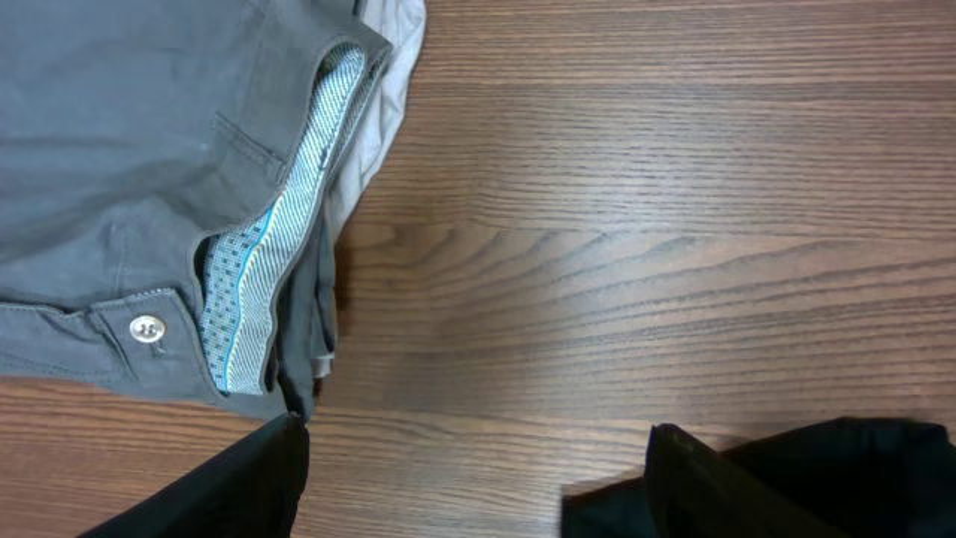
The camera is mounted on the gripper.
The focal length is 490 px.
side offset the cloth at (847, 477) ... Right 23 centimetres
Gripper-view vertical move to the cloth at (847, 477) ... Down
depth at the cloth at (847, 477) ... 29 centimetres
